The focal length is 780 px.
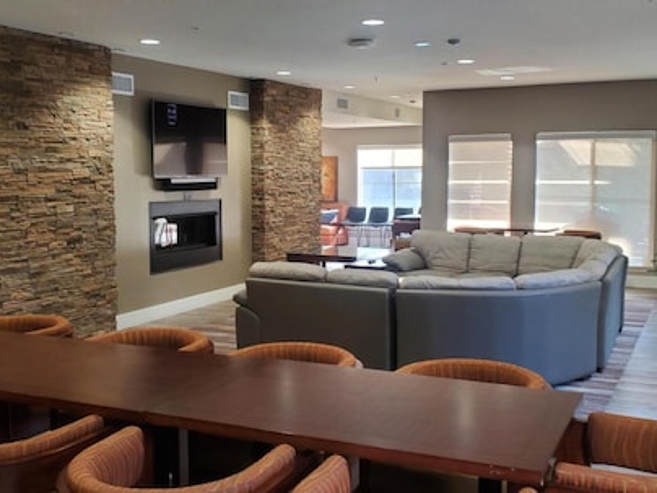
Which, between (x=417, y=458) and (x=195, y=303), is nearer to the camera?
(x=417, y=458)

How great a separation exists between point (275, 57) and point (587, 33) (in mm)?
3020

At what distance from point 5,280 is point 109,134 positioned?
68.8 inches

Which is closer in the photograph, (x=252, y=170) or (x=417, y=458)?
(x=417, y=458)

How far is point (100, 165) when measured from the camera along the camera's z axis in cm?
718

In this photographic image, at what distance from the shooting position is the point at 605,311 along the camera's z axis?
580 cm

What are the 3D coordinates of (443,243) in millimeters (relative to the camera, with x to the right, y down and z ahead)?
(1244, -35, 8503)

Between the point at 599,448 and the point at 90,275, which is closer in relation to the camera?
the point at 599,448

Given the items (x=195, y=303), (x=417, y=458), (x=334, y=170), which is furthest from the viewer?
(x=334, y=170)

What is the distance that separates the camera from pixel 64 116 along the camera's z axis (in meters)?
6.78

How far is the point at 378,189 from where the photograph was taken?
56.4ft

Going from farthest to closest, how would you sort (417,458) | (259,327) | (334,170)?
1. (334,170)
2. (259,327)
3. (417,458)

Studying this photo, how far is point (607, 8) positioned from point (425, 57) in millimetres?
2591

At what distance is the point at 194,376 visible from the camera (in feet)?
8.33

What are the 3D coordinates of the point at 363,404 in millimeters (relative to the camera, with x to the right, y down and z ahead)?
(100, 452, 2246)

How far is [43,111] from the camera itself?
21.6 ft

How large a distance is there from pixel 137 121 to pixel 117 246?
1.29m

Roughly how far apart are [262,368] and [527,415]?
93cm

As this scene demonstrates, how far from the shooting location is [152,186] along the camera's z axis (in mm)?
8211

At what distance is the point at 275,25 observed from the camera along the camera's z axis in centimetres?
613

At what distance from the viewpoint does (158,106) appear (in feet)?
26.6

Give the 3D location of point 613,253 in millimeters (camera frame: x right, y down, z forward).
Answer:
(2383, 54, 6537)

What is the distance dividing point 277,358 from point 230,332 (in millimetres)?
4558
